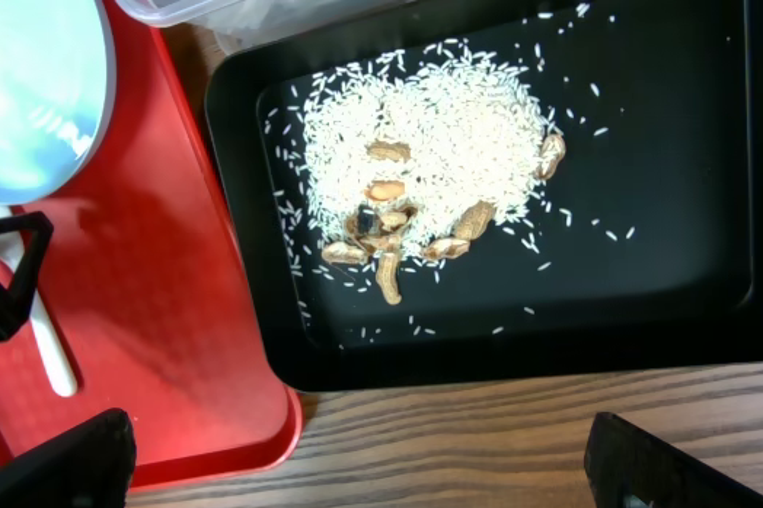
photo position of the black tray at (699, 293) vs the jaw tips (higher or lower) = higher
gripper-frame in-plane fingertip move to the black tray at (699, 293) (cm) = 17.7 to the right; 4.6 down
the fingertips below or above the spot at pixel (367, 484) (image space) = above
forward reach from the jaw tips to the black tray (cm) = 14.5
